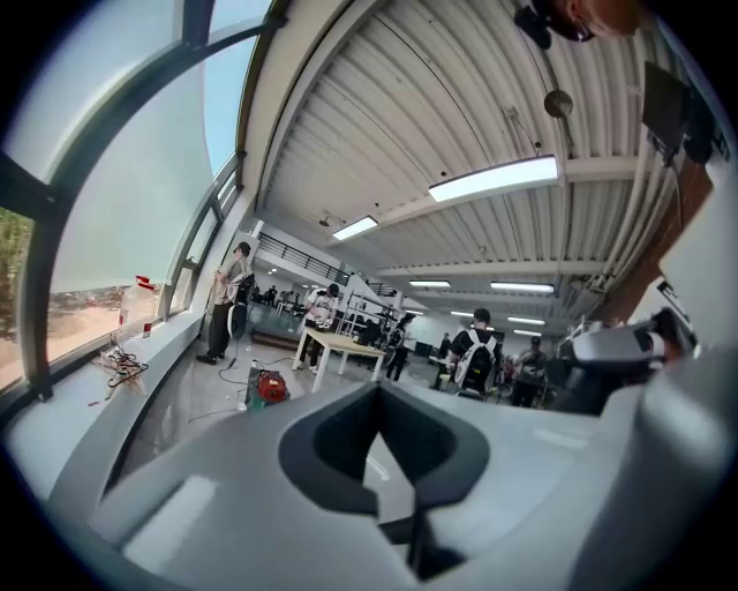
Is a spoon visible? No.
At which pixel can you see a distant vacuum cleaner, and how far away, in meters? 269,388, 1.06 m
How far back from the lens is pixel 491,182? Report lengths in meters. 1.15 m.
